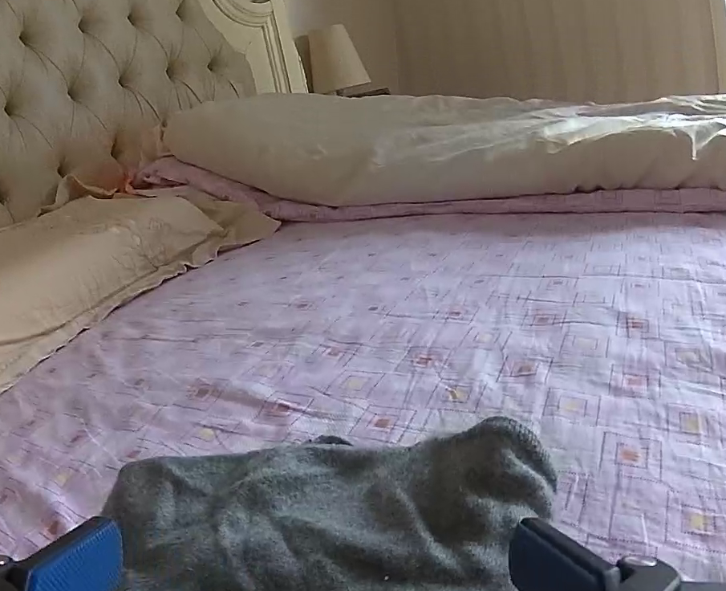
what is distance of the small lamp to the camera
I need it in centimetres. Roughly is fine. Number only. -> 202
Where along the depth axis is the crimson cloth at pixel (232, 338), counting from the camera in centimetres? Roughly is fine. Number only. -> Not in this picture.
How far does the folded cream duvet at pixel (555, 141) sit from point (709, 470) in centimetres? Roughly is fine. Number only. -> 63
